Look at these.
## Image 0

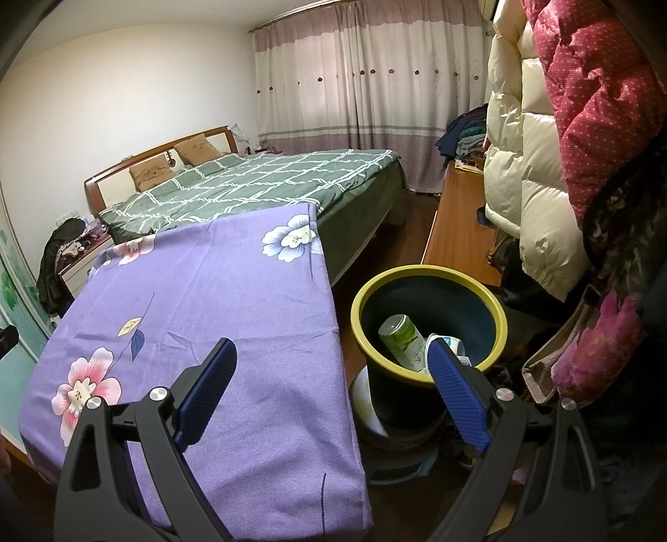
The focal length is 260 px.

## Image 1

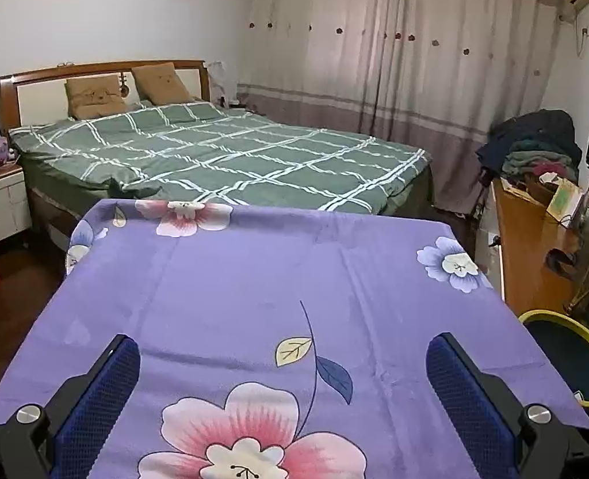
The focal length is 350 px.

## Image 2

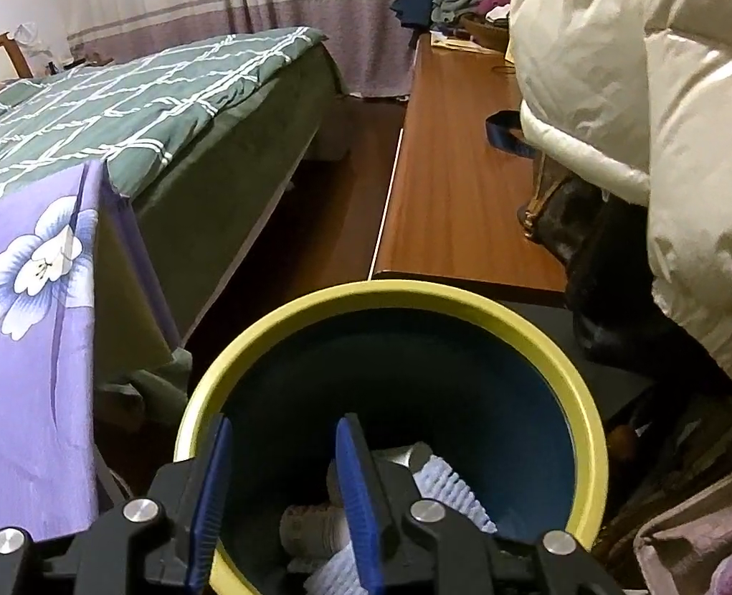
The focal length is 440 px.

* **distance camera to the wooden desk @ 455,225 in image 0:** 82.3 centimeters
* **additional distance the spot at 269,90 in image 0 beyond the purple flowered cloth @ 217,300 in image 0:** 244.3 centimeters
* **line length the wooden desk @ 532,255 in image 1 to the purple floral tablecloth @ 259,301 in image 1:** 107.5 centimeters
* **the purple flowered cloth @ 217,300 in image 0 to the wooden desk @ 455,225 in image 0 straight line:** 79.9 centimeters
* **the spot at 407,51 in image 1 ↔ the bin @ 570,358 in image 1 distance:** 289.5 centimeters
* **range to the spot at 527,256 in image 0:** 25.3 centimeters
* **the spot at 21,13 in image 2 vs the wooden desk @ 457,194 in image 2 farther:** The spot at 21,13 in image 2
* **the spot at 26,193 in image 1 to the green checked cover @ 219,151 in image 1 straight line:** 114.9 centimeters
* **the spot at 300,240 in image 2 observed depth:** 157.2 centimeters
